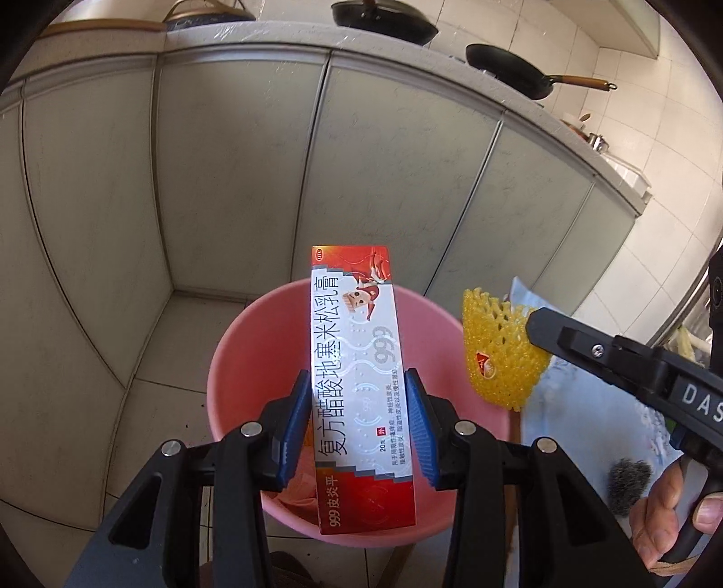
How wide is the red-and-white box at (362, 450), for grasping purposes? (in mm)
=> 37 mm
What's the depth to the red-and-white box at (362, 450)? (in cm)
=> 10.0 cm
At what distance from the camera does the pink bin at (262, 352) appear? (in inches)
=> 8.8 in
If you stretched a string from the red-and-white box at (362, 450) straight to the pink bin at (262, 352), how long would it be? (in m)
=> 0.150 m
